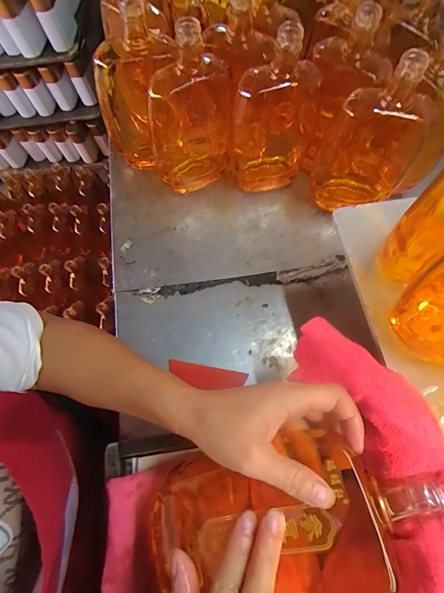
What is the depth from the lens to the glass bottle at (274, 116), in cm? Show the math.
Opposite edges: (286, 20), (266, 191)
Physical size parallel to the image plane ≈ 22.2 cm
Apparent size = √((286 - 266)² + (191 - 20)²) = 172 px
Focal length ≈ 320 px
Distance = focal length × physical size / apparent size = 320 × 22.2 / 172 = 41.3 cm
